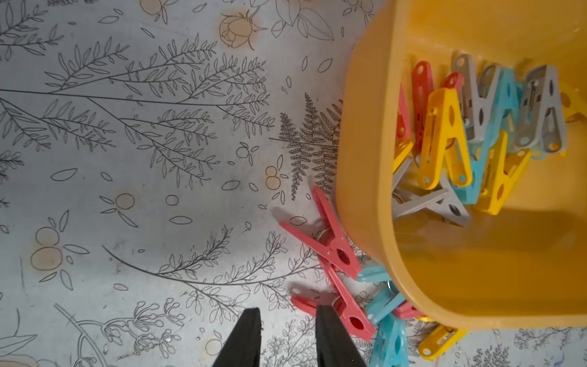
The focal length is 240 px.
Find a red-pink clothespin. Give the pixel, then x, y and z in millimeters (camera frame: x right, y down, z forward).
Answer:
[345, 308], at (31, 70, 146)

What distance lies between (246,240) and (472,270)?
14.7 cm

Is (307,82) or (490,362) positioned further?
(490,362)

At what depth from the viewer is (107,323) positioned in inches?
4.68

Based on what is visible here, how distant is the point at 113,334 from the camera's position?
0.120 m

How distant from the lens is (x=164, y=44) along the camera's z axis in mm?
123

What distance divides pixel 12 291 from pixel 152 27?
13.9 centimetres

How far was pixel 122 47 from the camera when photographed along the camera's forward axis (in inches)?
4.63

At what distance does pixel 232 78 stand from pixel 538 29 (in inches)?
7.36

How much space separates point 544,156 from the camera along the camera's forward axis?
0.600 ft

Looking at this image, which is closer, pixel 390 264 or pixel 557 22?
pixel 390 264

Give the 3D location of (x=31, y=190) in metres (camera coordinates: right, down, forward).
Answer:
(-0.126, 0.003, 0.108)

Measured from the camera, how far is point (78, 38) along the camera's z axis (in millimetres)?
112

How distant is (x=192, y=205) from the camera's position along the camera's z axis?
12.9 cm

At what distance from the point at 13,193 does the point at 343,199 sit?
0.161 m

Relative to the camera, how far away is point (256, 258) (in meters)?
0.139

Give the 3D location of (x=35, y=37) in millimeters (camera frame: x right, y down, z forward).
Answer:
(-124, -66, 107)

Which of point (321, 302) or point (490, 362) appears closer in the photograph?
point (321, 302)
